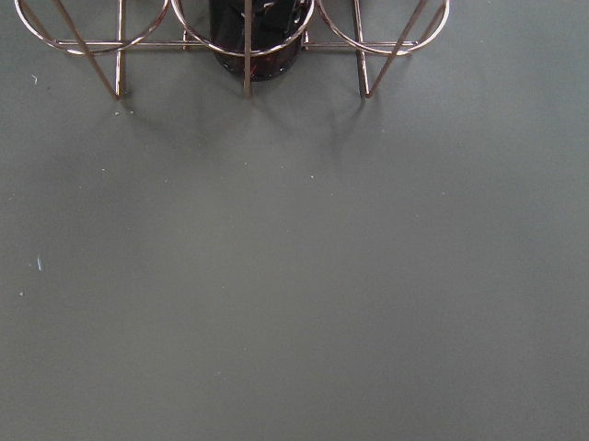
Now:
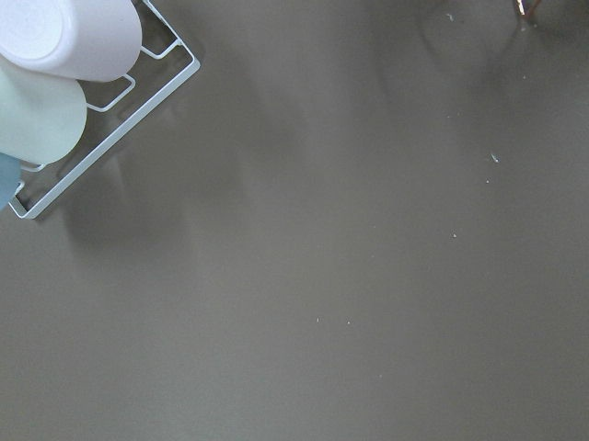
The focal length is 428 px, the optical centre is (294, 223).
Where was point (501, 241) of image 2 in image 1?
[18, 378]
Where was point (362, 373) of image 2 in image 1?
out of view
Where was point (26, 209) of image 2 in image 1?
out of view
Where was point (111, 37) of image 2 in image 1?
out of view
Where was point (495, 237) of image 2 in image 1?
[12, 372]
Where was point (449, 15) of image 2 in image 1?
[34, 76]
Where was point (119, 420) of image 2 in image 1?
out of view
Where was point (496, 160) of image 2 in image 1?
[40, 267]
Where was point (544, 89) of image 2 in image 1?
[123, 189]
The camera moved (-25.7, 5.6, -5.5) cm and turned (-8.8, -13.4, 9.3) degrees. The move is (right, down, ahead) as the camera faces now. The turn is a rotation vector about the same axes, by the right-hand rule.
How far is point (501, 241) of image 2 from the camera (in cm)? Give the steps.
Same point in image 1: (18, 378)
Lens distortion: small
With the camera's turn undone = (18, 378) rotated by (8.8, 13.4, -9.3) degrees = (170, 324)
Disparity in x = 170 - 501 = -331 px
Pixels from centre = 170 - 294 = -124 px
Depth = (focal length * move right - pixels from centre * move ahead) / disparity = (428 * (-25.7) - (-124) * (-5.5)) / (-331) = (-10999.6 - 682) / (-331) = -11681.6 / (-331) = 35.3 cm
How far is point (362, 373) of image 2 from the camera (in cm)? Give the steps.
Same point in image 1: out of view, so can't triangulate
Estimated depth: about 36.6 cm
